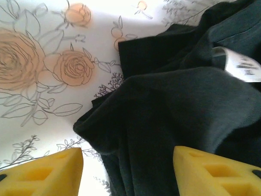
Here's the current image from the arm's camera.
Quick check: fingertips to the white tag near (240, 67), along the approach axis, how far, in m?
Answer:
Approx. 0.037 meters.
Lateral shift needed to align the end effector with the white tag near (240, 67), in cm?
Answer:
Right by 7.4 centimeters.
